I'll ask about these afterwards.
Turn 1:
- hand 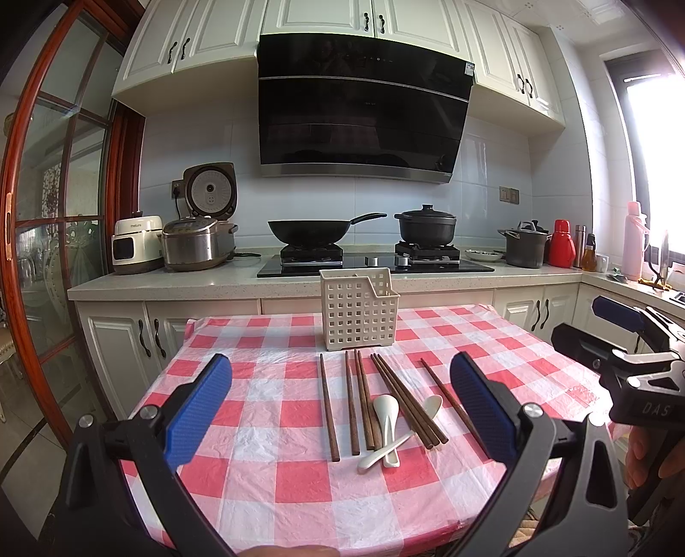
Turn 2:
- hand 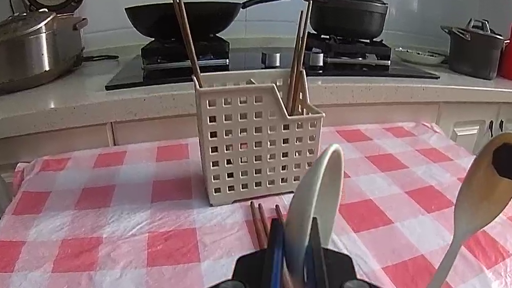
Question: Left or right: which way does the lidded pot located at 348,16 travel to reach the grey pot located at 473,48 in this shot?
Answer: Right.

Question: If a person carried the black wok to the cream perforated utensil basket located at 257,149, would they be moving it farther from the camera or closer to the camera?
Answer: Closer.

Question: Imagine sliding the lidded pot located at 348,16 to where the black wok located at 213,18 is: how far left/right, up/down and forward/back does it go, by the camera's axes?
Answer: Left by 13.1 in; down by 2.0 in; back by 4.3 in.

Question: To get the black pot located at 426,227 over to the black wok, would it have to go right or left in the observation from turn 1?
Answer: Left.

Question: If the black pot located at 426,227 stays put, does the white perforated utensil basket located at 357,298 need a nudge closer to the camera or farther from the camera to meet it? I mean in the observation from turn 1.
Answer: Farther.

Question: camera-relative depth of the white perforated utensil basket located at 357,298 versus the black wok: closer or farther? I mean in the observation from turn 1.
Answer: Closer.

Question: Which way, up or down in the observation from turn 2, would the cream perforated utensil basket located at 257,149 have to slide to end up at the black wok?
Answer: Up.

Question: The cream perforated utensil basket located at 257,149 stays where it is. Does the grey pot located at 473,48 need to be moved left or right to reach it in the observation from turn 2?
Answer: Left.

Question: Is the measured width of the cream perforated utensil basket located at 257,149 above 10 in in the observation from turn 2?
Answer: No.

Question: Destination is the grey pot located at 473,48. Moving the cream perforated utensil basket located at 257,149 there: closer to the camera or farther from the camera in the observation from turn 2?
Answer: Farther.

